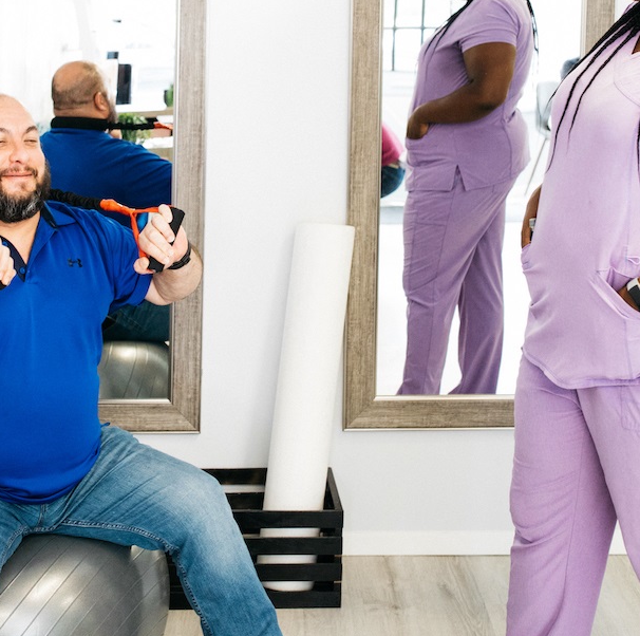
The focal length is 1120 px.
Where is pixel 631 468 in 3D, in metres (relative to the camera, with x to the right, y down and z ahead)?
(0.49, 0.24, 1.80)

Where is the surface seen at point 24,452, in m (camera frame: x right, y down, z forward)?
(-0.54, 0.25, 2.02)

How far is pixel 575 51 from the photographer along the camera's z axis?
2.82 meters

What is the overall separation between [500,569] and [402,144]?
1.13 m

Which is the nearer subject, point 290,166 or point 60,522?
point 60,522

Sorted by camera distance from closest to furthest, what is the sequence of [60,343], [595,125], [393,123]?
[595,125], [60,343], [393,123]

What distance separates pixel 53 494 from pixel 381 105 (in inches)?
50.4

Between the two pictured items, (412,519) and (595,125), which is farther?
(412,519)

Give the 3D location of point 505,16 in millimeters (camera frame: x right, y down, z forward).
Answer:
(456, -744, 2764)

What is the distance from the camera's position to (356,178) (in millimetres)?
2791

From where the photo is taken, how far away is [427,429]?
295cm

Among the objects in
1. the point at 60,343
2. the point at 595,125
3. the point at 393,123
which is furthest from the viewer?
the point at 393,123

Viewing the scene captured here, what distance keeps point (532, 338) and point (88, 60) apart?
1.34m

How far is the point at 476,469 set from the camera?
2987 mm

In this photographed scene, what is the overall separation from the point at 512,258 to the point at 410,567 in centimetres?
85

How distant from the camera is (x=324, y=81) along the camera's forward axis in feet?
9.07

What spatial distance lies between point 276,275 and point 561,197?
1139 mm

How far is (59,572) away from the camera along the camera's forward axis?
198 cm

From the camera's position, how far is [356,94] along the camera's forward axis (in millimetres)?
2748

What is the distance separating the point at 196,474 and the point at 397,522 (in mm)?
960

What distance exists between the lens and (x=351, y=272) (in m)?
2.83

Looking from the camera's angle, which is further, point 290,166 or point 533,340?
point 290,166

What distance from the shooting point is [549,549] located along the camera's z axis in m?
1.99
